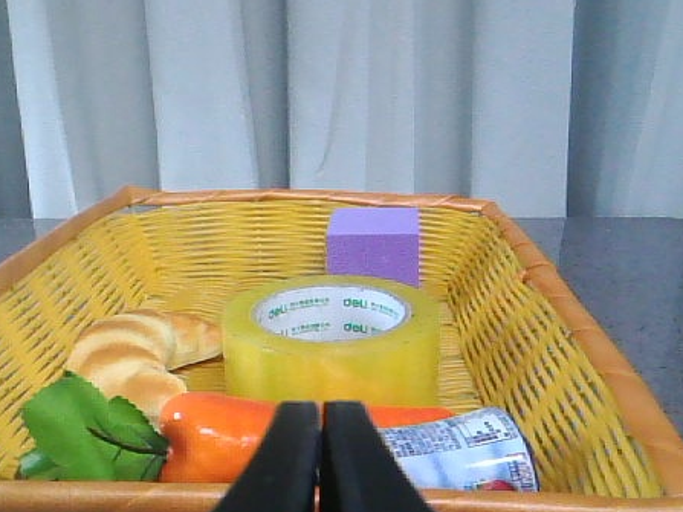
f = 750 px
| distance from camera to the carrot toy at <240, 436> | 271 mm |
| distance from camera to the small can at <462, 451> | 263 mm |
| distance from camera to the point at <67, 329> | 409 mm |
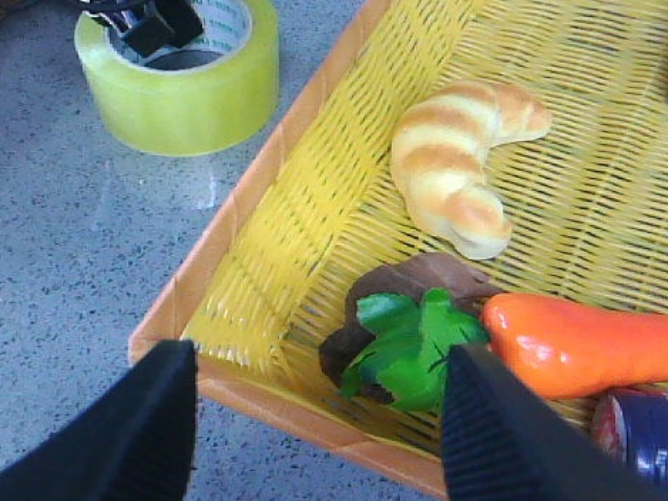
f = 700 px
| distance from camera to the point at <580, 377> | 269 mm |
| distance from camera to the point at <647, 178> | 379 mm |
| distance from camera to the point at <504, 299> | 274 mm |
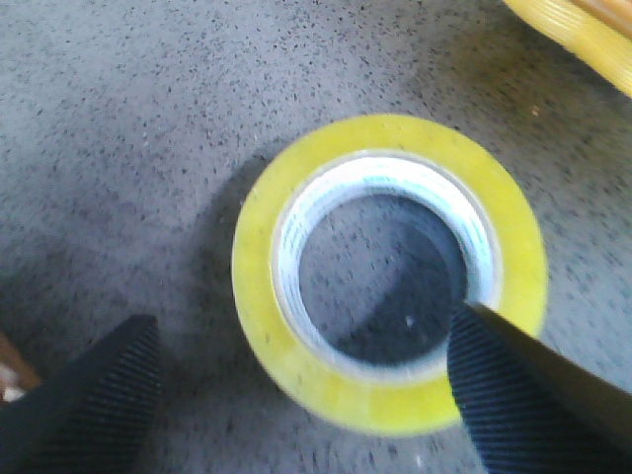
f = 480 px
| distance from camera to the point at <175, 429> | 213 mm |
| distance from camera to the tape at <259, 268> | 192 mm |
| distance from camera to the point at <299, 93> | 254 mm |
